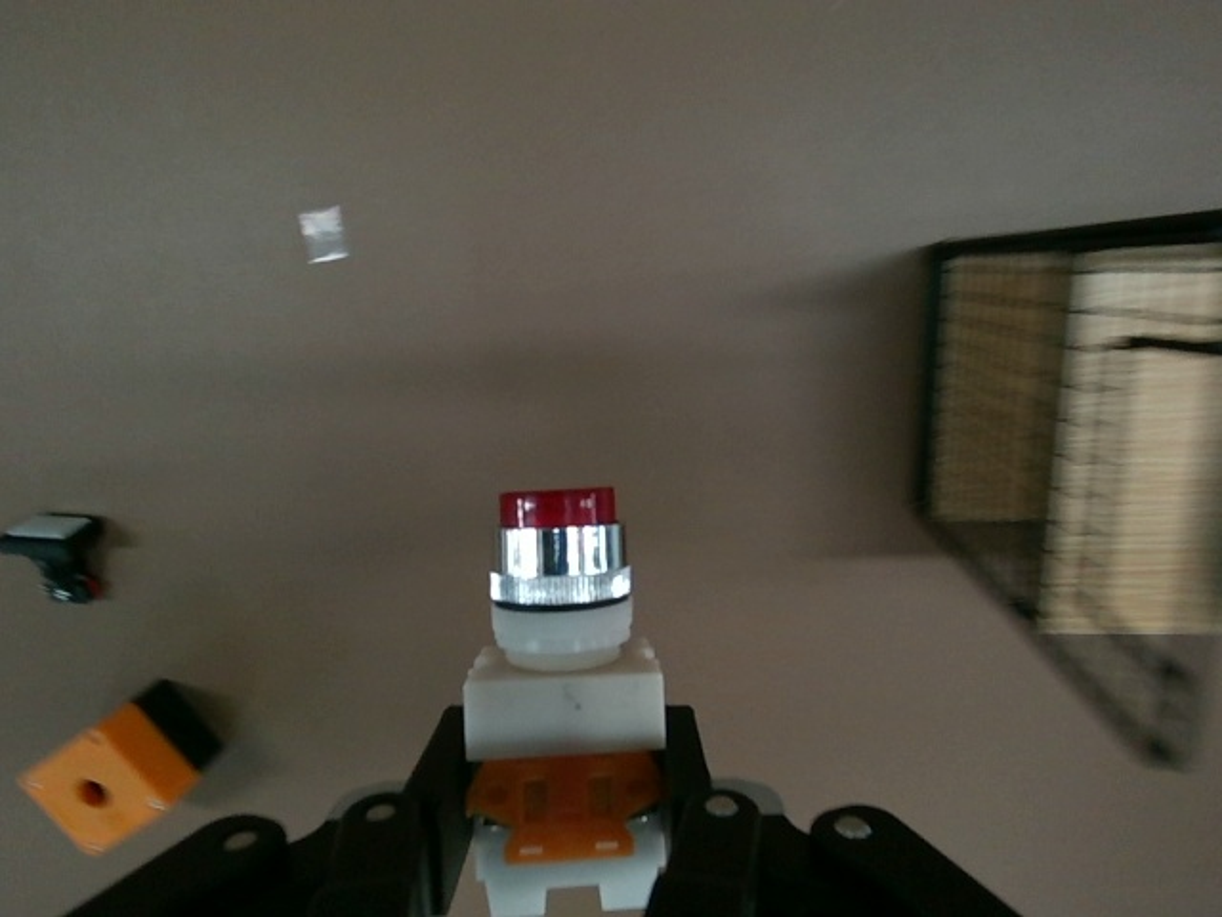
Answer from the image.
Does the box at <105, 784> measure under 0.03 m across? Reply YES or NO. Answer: NO
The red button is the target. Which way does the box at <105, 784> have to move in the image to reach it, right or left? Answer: Right
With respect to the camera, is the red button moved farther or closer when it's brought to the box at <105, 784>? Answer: Farther
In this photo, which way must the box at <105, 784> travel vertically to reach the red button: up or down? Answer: Up
